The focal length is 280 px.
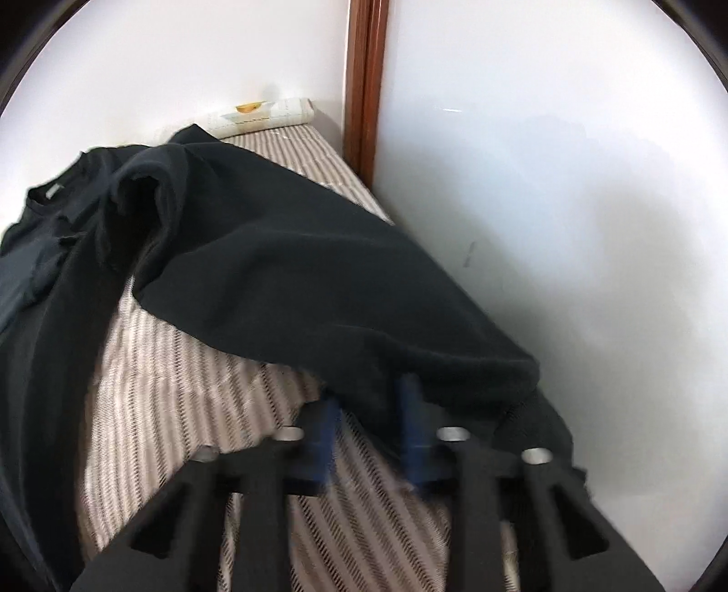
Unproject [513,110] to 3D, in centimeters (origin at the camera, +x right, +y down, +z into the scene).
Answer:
(13.9, -18.7, 19.2)

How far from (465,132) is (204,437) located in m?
0.353

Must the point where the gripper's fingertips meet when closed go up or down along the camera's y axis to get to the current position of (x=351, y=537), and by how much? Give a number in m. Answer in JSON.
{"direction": "down", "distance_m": 0.060}

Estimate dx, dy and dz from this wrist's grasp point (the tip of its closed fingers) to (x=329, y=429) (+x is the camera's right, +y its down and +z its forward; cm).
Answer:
(-1.3, 0.3, -4.5)

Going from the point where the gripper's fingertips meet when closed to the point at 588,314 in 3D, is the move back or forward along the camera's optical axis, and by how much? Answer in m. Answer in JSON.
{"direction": "forward", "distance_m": 0.056}

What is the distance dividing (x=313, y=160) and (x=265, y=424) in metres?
0.259

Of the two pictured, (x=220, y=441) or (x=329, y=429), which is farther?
(x=220, y=441)

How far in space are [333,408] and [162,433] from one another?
0.094 meters

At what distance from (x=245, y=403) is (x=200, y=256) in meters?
0.084

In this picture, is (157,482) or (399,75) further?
(399,75)

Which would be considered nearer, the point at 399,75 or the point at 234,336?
the point at 234,336

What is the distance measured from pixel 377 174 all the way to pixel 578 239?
35.2cm

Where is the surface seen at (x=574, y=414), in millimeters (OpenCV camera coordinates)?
(202, 105, 205)

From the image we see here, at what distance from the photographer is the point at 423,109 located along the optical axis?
303mm

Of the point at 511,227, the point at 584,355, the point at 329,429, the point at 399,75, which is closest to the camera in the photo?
the point at 329,429

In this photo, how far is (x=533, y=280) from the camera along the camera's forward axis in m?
0.239

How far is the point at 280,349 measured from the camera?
122 millimetres

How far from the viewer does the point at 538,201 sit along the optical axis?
20.8 cm

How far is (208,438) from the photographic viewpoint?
105 millimetres

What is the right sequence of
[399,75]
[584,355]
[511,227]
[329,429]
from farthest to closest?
[399,75] → [511,227] → [584,355] → [329,429]

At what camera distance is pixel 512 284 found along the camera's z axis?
0.266 m

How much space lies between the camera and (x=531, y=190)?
212 mm

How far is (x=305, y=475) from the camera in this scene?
0.064 m

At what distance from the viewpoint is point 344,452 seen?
0.113 m

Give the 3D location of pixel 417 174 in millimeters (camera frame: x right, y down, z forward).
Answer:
(69, -186, 360)

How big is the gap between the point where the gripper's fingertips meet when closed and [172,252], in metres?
0.142

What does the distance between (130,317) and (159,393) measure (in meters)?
0.064
